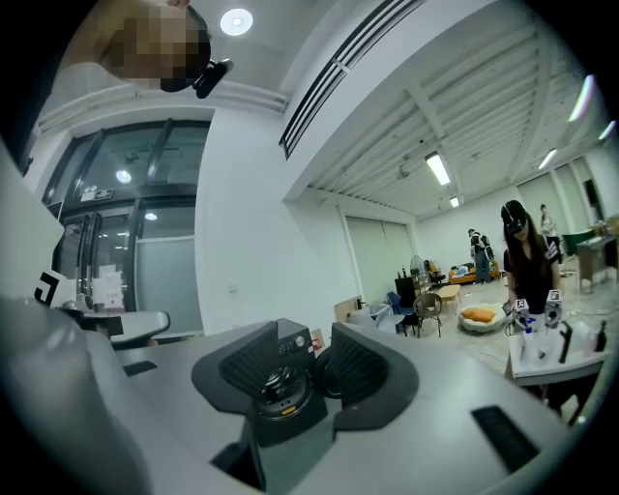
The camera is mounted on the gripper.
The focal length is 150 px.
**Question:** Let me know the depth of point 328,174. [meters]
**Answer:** 1.981 m

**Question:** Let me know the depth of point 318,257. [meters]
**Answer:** 2.086 m

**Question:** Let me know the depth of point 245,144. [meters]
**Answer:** 1.914 m

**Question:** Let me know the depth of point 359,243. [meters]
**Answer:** 2.919 m

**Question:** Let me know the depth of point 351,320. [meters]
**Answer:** 1.999 m

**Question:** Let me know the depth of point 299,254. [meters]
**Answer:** 1.930 m

